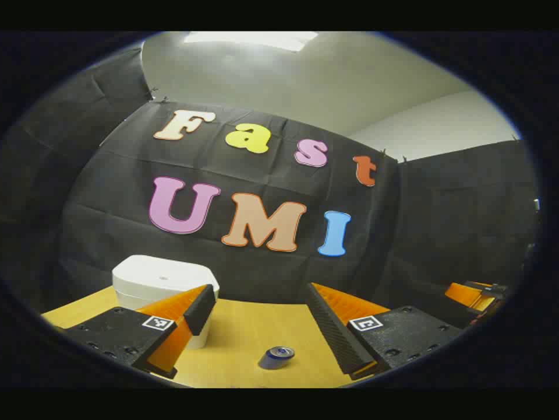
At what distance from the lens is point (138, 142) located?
69.0 centimetres

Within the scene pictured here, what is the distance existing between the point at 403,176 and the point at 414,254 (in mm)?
562

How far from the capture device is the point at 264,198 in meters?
0.818

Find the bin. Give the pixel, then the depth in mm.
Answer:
[164, 286], 242 mm

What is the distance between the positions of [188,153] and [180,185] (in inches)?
7.46

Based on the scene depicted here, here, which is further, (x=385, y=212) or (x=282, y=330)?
(x=385, y=212)

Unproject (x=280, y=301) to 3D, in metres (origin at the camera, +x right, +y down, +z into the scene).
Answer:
(0.016, 0.502, 0.793)

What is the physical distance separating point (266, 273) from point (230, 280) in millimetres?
168

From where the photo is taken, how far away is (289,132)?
94.1cm

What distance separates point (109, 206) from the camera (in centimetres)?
58.1

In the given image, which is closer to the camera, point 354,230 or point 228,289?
point 228,289

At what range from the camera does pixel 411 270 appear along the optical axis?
672 millimetres

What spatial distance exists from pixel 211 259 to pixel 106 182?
2.275 ft

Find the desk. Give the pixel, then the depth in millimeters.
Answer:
[240,332], 493 millimeters

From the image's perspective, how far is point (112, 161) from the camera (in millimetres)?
613

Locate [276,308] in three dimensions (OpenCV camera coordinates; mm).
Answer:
(-5, 531, 762)

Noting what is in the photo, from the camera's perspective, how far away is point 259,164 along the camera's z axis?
0.855 m

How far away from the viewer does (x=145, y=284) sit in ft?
0.736

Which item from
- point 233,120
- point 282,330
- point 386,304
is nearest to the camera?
point 282,330

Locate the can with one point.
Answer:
(276, 357)
